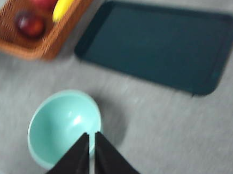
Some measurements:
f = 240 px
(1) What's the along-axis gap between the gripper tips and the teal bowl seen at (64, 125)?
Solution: ~25.7 cm
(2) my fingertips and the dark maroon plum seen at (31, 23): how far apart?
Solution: ~43.4 cm
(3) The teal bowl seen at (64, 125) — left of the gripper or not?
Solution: Yes
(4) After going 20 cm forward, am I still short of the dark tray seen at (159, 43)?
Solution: Yes
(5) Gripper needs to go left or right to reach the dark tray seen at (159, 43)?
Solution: Right
